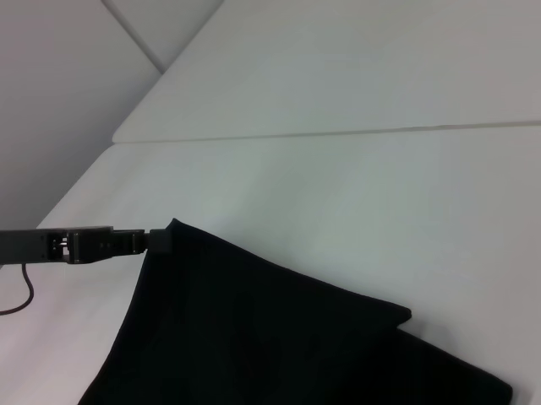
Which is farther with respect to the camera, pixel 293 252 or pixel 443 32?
pixel 443 32

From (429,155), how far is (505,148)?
0.057 metres

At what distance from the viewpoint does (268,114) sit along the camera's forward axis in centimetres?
60.5

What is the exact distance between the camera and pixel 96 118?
0.892m

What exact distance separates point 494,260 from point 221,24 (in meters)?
0.747

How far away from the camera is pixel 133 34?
889mm

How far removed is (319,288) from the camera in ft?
1.218

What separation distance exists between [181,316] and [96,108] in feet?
1.880

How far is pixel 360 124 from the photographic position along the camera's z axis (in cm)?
49.0

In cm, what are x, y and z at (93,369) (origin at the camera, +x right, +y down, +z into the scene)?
(-16.2, 14.8, 46.1)

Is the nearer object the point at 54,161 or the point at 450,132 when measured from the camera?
the point at 450,132

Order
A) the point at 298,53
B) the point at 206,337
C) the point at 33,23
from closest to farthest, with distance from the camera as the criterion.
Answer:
the point at 206,337
the point at 298,53
the point at 33,23

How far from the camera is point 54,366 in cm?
49.8

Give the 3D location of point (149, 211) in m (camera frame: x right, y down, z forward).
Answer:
(-0.149, 0.008, 0.606)

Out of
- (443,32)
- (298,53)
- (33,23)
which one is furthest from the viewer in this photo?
(33,23)

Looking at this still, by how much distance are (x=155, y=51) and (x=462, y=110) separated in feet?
2.120

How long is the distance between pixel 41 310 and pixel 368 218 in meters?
0.399

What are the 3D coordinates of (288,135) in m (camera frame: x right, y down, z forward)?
(0.014, -0.075, 0.549)

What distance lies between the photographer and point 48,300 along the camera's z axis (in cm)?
59.3

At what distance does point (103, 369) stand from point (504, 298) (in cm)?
32.4

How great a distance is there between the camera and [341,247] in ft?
1.294

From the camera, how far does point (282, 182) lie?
496mm

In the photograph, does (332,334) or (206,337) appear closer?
(332,334)
